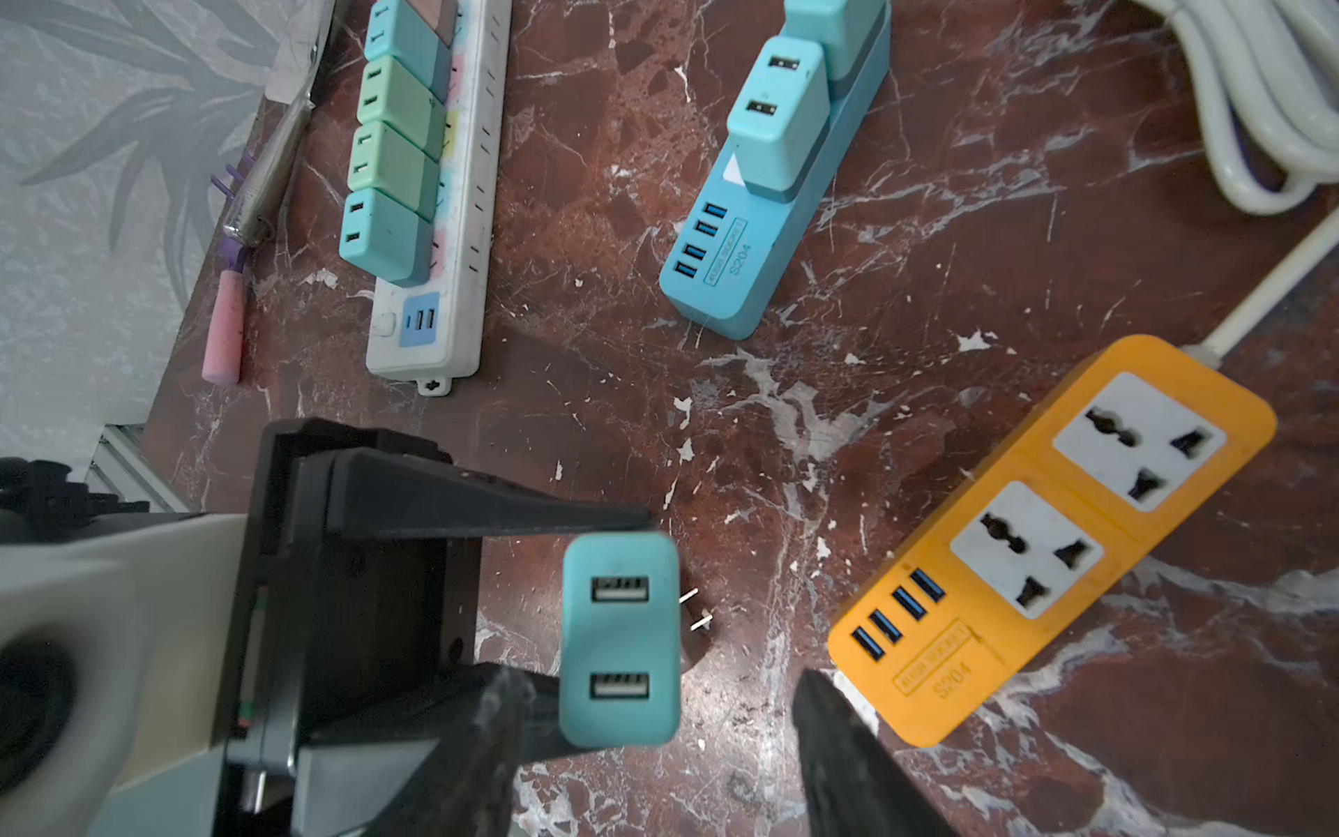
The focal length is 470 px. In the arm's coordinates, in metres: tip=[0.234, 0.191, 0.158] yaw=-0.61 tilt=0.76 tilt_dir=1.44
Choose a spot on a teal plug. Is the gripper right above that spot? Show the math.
Teal plug: at (618, 651)
Going straight down, the gripper lands at: (659, 688)
Gap right in the picture ≈ -0.007 m
Gap up in the picture ≈ 0.007 m
Picture right, in the arm's axes = (cos(yaw), sin(yaw)) = (cos(-0.61), sin(-0.61)) = (0.820, -0.573)
Picture up, in the arm's axes = (-sin(yaw), cos(yaw)) = (0.573, 0.820)
Move = gap right * picture right + gap up * picture up = -0.007 * (0.820, -0.573) + 0.007 * (0.573, 0.820) = (-0.002, 0.010) m
Goal = tip + move = (0.234, 0.191) + (-0.002, 0.010) = (0.232, 0.201) m
Distance to move = sqrt((-0.002)^2 + 0.010^2) = 0.010 m
Lined up (within 0.02 m)? 0.010 < 0.02, so yes
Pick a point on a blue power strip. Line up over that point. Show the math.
Blue power strip: at (731, 282)
Going straight down, the gripper lands at: (659, 688)
Gap right in the picture ≈ -0.011 m, after correcting for the viewing angle (in raw pixels, the point is right of the landing spot)
Gap up in the picture ≈ 0.140 m
Picture right, in the arm's axes = (cos(yaw), sin(yaw)) = (cos(-0.61), sin(-0.61)) = (0.820, -0.573)
Picture up, in the arm's axes = (-sin(yaw), cos(yaw)) = (0.573, 0.820)
Move = gap right * picture right + gap up * picture up = -0.011 * (0.820, -0.573) + 0.140 * (0.573, 0.820) = (0.071, 0.121) m
Goal = tip + move = (0.234, 0.191) + (0.071, 0.121) = (0.305, 0.312) m
Distance to move = sqrt(0.071^2 + 0.121^2) = 0.140 m
Lined up before the move (within 0.02 m)? 0.140 >= 0.02, so no
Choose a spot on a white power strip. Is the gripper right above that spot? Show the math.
White power strip: at (471, 217)
Going straight down, the gripper lands at: (659, 688)
Gap right in the picture ≈ -0.191 m
Gap up in the picture ≈ 0.221 m
Picture right, in the arm's axes = (cos(yaw), sin(yaw)) = (cos(-0.61), sin(-0.61)) = (0.820, -0.573)
Picture up, in the arm's axes = (-sin(yaw), cos(yaw)) = (0.573, 0.820)
Move = gap right * picture right + gap up * picture up = -0.191 * (0.820, -0.573) + 0.221 * (0.573, 0.820) = (-0.030, 0.291) m
Goal = tip + move = (0.234, 0.191) + (-0.030, 0.291) = (0.204, 0.482) m
Distance to move = sqrt((-0.030)^2 + 0.291^2) = 0.293 m
Lined up (within 0.02 m)? 0.293 >= 0.02, so no
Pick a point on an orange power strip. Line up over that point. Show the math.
Orange power strip: at (935, 681)
Going straight down, the gripper lands at: (659, 688)
Gap right in the picture ≈ 0.061 m
Gap up in the picture ≈ -0.022 m
Picture right, in the arm's axes = (cos(yaw), sin(yaw)) = (cos(-0.61), sin(-0.61)) = (0.820, -0.573)
Picture up, in the arm's axes = (-sin(yaw), cos(yaw)) = (0.573, 0.820)
Move = gap right * picture right + gap up * picture up = 0.061 * (0.820, -0.573) + (-0.022) * (0.573, 0.820) = (0.037, -0.053) m
Goal = tip + move = (0.234, 0.191) + (0.037, -0.053) = (0.271, 0.138) m
Distance to move = sqrt(0.037^2 + (-0.053)^2) = 0.065 m
Lined up before the move (within 0.02 m)? 0.065 >= 0.02, so no
